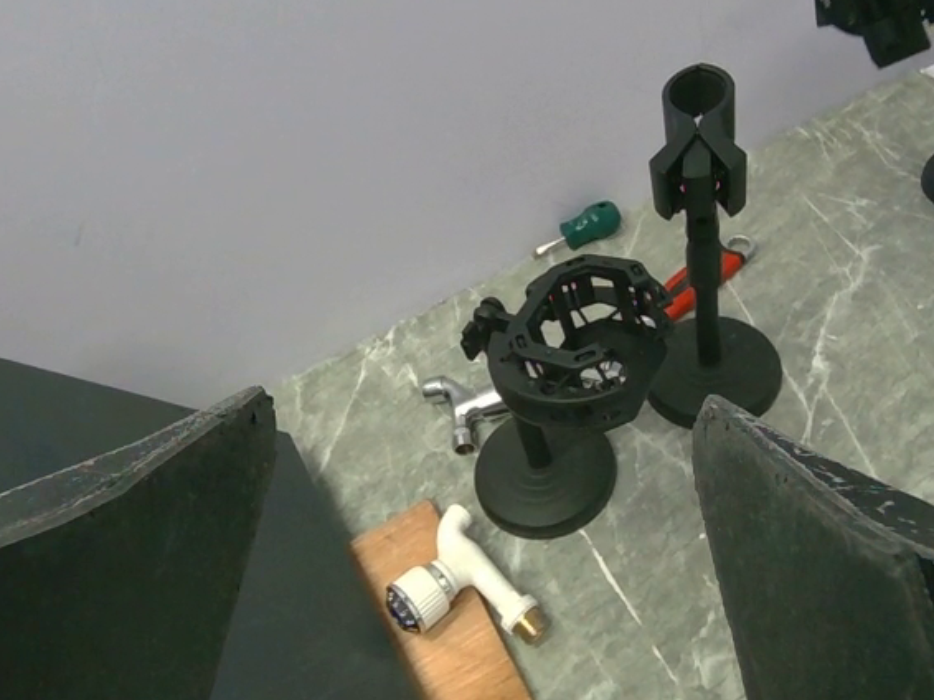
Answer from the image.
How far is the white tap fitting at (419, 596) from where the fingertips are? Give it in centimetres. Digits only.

35.1

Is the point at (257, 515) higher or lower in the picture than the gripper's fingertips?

lower

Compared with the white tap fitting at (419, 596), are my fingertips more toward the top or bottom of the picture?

top

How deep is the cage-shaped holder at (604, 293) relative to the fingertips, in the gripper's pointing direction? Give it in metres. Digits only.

0.201

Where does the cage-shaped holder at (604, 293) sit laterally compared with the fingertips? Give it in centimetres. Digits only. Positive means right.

5.9

